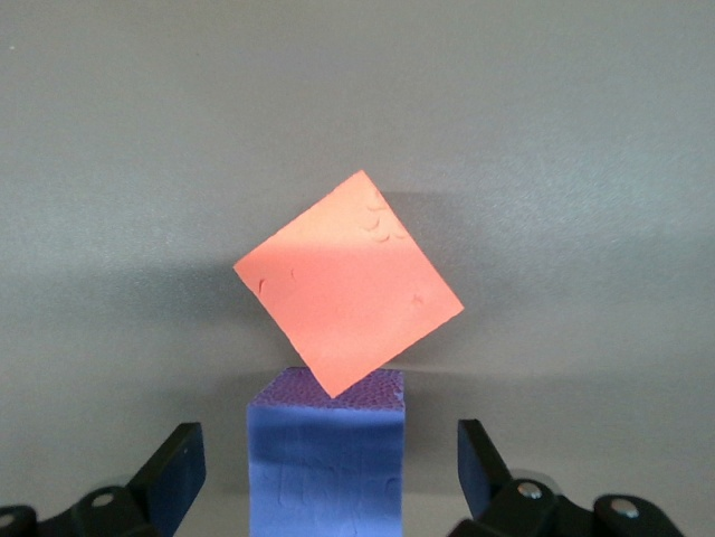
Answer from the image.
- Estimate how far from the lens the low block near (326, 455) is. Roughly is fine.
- Approximately 6 in
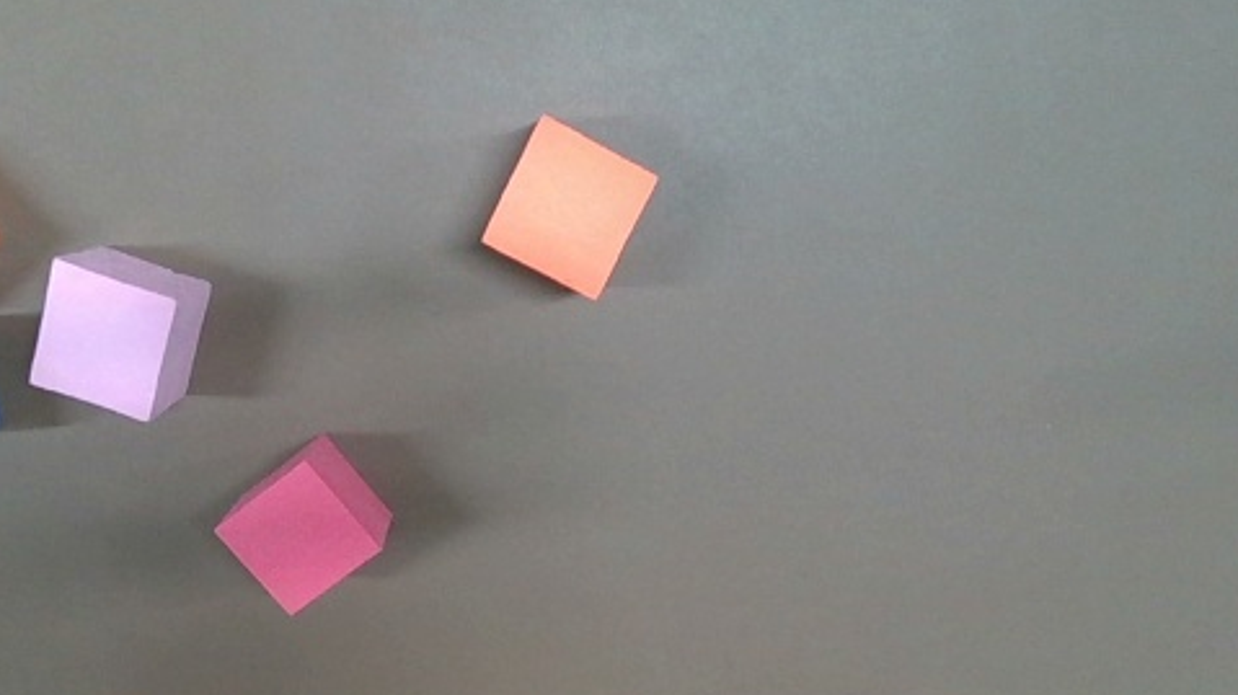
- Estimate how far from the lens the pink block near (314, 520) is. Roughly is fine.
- Approximately 19 in
